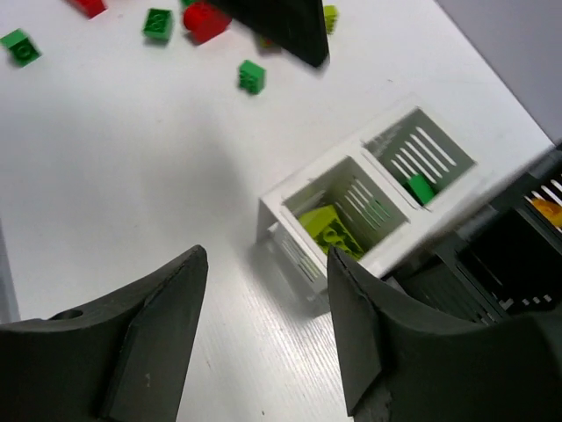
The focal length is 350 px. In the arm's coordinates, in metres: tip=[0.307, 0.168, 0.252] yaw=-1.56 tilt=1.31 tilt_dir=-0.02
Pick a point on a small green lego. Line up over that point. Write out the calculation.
Small green lego: pixel (252, 75)
Going straight down, the gripper lands at: (252, 322)
Error right in the picture ~ -0.014 m
Error up in the picture ~ 0.304 m
Picture right, in the arm's axes = (cos(yaw), sin(yaw)) = (cos(-1.56), sin(-1.56)) = (0.011, -1.000)
Picture up, in the arm's axes = (-sin(yaw), cos(yaw)) = (1.000, 0.011)
Move = error right * picture right + error up * picture up = -0.014 * (0.011, -1.000) + 0.304 * (1.000, 0.011) = (0.304, 0.017) m
New position = tip + move = (0.307, 0.168) + (0.304, 0.017) = (0.611, 0.185) m
Distance to move = sqrt(0.304**2 + 0.017**2) = 0.304 m
Lined up before moving (within 0.02 m)? 0.304 >= 0.02, so no
